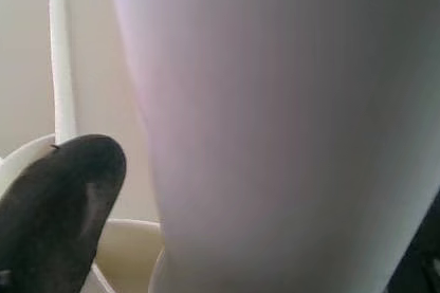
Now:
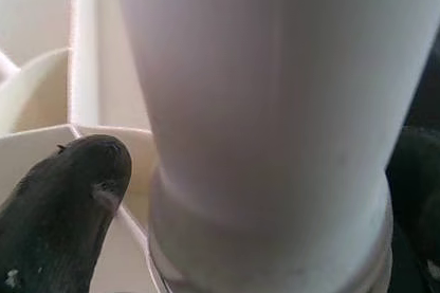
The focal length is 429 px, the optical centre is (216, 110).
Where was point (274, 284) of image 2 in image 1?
out of view
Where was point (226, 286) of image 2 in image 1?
out of view
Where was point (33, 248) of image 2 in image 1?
on the gripper
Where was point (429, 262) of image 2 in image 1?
on the gripper
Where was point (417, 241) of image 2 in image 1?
on the gripper
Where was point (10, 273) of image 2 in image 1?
on the gripper
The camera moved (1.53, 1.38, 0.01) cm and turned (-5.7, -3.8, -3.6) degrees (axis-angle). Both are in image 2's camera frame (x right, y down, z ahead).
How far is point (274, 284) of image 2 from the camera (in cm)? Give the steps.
Same point in image 1: out of view, so can't triangulate
Depth by eye ≈ 6.4 cm
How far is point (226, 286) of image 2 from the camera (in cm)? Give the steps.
Same point in image 1: out of view, so can't triangulate
Depth by eye ≈ 6.7 cm
